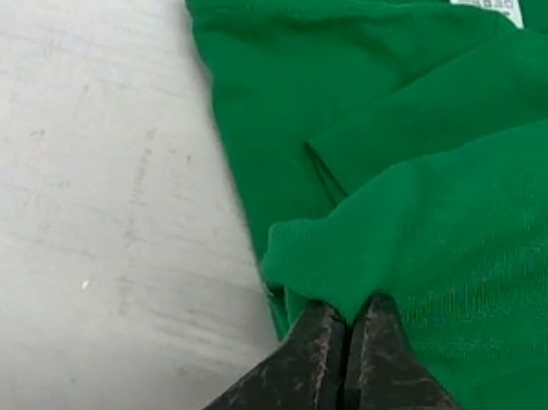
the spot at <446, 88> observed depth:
253 mm
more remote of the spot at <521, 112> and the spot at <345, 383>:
the spot at <521, 112>
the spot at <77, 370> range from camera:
236 mm
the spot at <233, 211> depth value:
253 mm
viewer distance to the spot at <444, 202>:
153 mm
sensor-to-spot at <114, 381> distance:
236 mm
